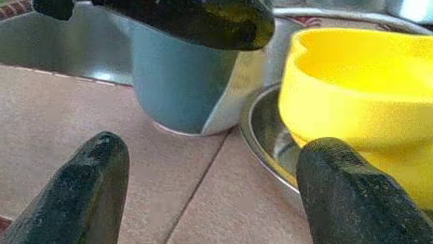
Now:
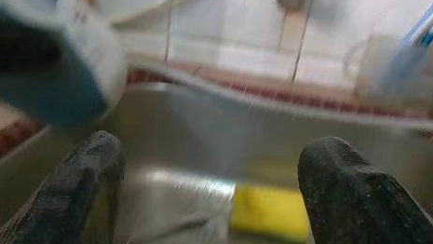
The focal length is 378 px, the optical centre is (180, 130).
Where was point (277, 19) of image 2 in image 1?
out of view
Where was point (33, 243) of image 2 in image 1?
on the gripper
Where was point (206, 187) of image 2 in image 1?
hidden
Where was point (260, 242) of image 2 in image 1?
hidden
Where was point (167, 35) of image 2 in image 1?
out of view
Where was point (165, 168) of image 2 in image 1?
[113, 70]
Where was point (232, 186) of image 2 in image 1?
hidden
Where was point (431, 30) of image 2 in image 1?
out of view
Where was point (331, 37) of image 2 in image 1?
out of view
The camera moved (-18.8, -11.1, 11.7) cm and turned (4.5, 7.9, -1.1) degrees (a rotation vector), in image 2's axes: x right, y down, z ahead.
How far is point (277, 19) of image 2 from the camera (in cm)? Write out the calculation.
In image 1: out of view, so can't triangulate
Estimated depth ≈ 51.7 cm
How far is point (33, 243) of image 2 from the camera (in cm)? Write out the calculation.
In image 1: it moves with the camera, so can't triangulate
Estimated depth ≈ 5.9 cm
